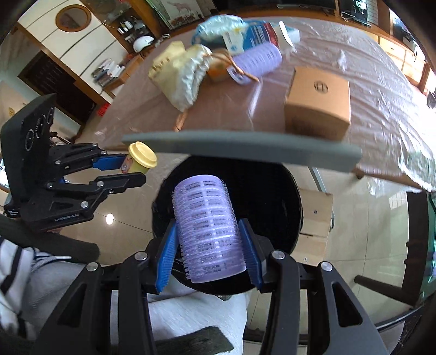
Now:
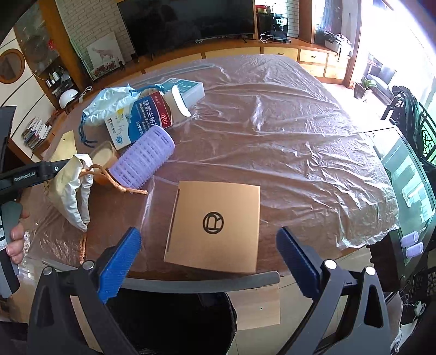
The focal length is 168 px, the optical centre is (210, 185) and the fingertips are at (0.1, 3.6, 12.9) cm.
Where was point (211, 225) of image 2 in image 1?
[320, 88]
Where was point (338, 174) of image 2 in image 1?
[400, 119]
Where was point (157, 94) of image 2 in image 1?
[268, 24]
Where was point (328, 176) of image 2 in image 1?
[393, 116]
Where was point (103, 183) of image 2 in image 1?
[214, 76]
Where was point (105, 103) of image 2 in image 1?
[220, 24]
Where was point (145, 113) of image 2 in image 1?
[258, 34]
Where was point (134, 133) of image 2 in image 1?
[247, 45]
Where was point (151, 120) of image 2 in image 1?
[262, 39]
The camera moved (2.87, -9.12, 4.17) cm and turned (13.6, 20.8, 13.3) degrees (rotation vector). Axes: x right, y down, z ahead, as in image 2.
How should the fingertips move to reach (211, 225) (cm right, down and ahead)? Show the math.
Match in image 1: (320, 88)
Lens distortion: too large to triangulate
Estimated depth ≈ 10.0 cm
Right of the camera = (x − centre x) × depth / focal length = (211 − 210) × 10.0 / 168 = 0.1 cm
Down from the camera = (y − centre y) × depth / focal length = (225 − 185) × 10.0 / 168 = 2.4 cm
Offset = (right, down, depth) − fingertips = (0.1, 2.4, 10.0) − (0.1, 3.6, 12.9) = (0.0, -1.2, -2.9) cm
Between the fingers? no
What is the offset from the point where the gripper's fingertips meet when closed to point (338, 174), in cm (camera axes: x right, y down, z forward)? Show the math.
Match in image 1: (400, 119)
Lens distortion: too large to triangulate
Estimated depth ≈ 15.4 cm
Right of the camera ≈ 14.9 cm
Down from the camera ≈ -1.2 cm
Offset = (right, down, depth) − fingertips = (14.9, -1.2, 15.4) − (0.1, 3.6, 12.9) = (14.8, -4.8, 2.5) cm
Between the fingers? no
